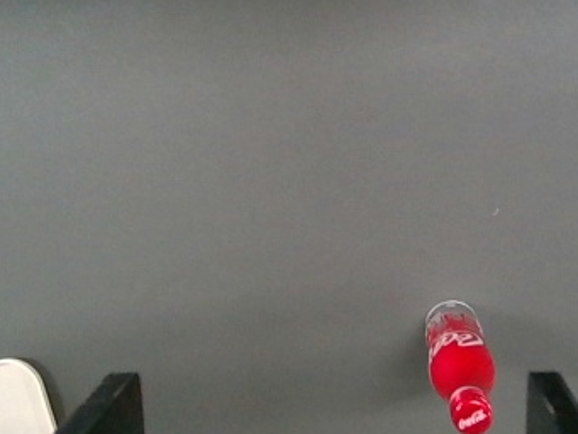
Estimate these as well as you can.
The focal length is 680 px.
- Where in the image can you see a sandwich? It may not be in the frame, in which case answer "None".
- None
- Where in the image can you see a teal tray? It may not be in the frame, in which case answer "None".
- None
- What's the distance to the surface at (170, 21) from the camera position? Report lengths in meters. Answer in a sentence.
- From the viewpoint of this photo, the surface at (170, 21) is 0.626 metres away.
